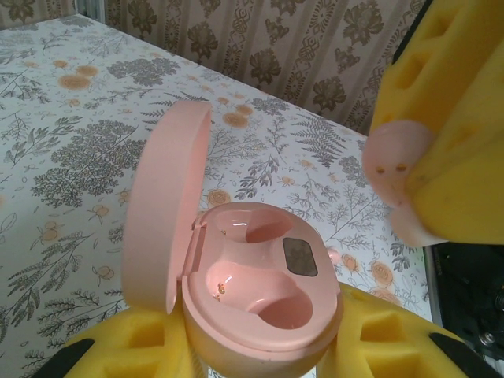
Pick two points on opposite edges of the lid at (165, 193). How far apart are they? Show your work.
True size ≈ 4.7 cm
Endpoints: (140, 306), (186, 101)
Apparent size = √((186 − 140)² + (306 − 101)²) = 210 px
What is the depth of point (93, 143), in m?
0.36
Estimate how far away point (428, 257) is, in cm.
38.4
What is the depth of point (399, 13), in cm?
49.7
